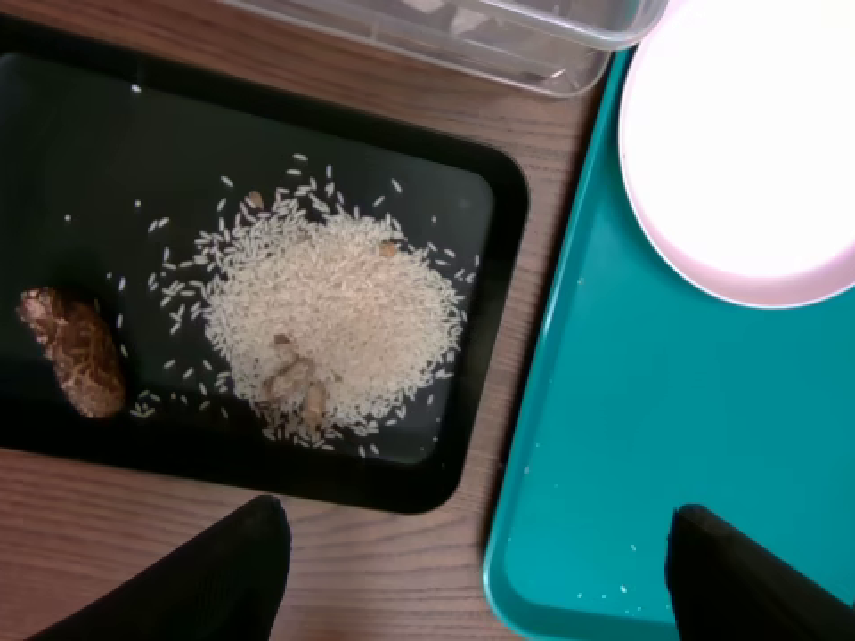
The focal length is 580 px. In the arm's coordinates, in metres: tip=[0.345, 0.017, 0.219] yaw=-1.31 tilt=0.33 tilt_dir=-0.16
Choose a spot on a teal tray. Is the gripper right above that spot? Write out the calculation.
Teal tray: at (750, 412)
Spot straight below the gripper: (423, 321)
Error right in the image: about 0.197 m
Error up in the image: about -0.060 m
Image right, in the arm's axes = (cos(yaw), sin(yaw)) = (cos(-1.31), sin(-1.31)) = (0.258, -0.966)
Image up, in the arm's axes = (-sin(yaw), cos(yaw)) = (0.966, 0.258)
Move = error right * image right + error up * image up = 0.197 * (0.258, -0.966) + (-0.060) * (0.966, 0.258) = (-0.007, -0.206) m
Target = tip + move = (0.345, 0.017) + (-0.007, -0.206) = (0.338, -0.189) m
Distance to move = sqrt((-0.007)^2 + (-0.206)^2) = 0.206 m
Lined up (within 0.02 m)? 0.206 >= 0.02, so no
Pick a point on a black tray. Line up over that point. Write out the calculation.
Black tray: at (54, 143)
Spot straight below the gripper: (423, 321)
Error right in the image: about -0.176 m
Error up in the image: about 0.088 m
Image right, in the arm's axes = (cos(yaw), sin(yaw)) = (cos(-1.31), sin(-1.31)) = (0.258, -0.966)
Image up, in the arm's axes = (-sin(yaw), cos(yaw)) = (0.966, 0.258)
Move = error right * image right + error up * image up = -0.176 * (0.258, -0.966) + 0.088 * (0.966, 0.258) = (0.040, 0.193) m
Target = tip + move = (0.345, 0.017) + (0.040, 0.193) = (0.385, 0.210) m
Distance to move = sqrt(0.040^2 + 0.193^2) = 0.197 m
Lined up before the move (within 0.02 m)? 0.197 >= 0.02, so no
